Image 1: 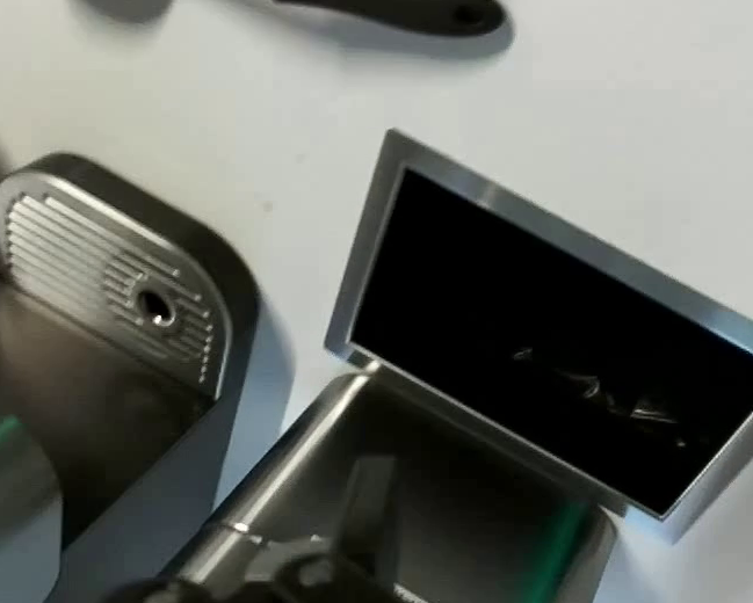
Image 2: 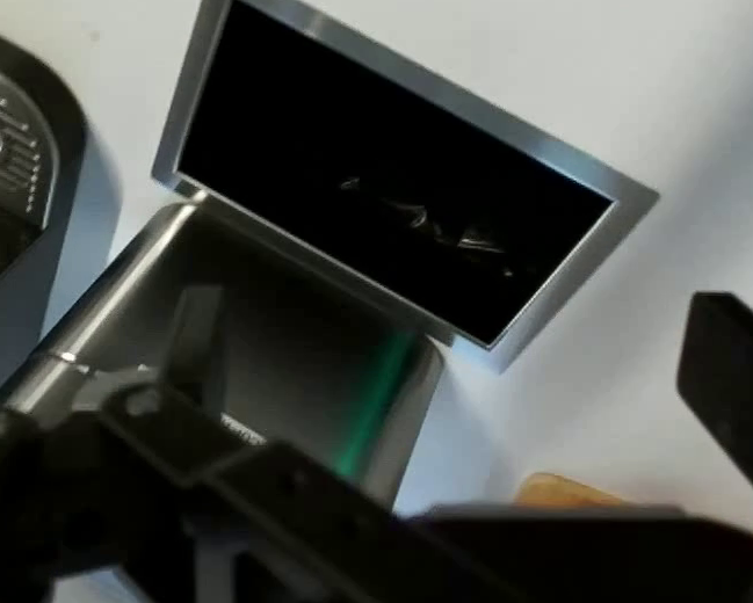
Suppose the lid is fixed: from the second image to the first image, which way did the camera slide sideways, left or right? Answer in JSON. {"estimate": "left"}
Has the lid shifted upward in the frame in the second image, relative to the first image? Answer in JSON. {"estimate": "yes"}
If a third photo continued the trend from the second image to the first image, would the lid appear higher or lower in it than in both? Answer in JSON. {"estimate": "lower"}
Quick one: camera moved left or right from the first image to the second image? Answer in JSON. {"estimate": "right"}
